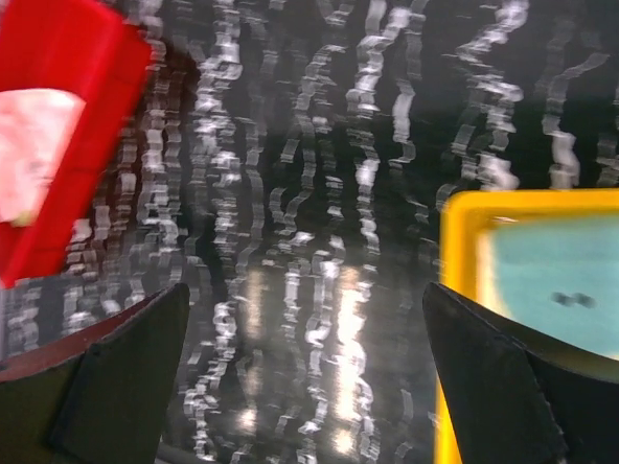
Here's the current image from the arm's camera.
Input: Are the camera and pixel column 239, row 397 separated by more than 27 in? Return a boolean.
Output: false
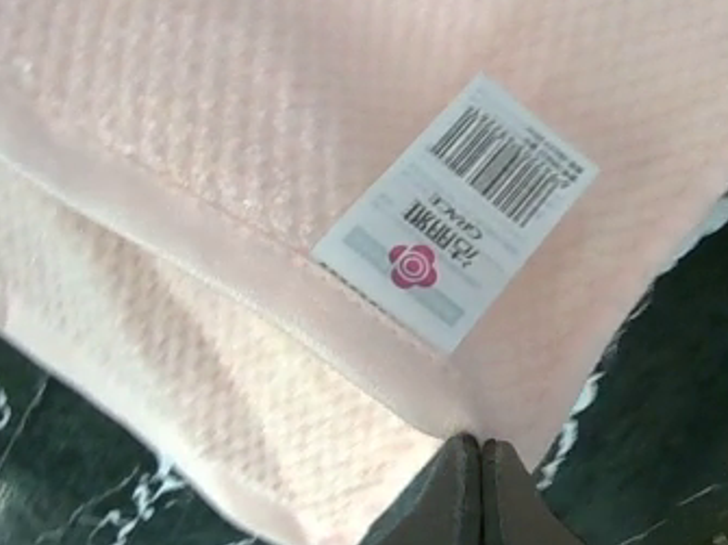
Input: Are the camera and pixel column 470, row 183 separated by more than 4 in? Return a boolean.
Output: true
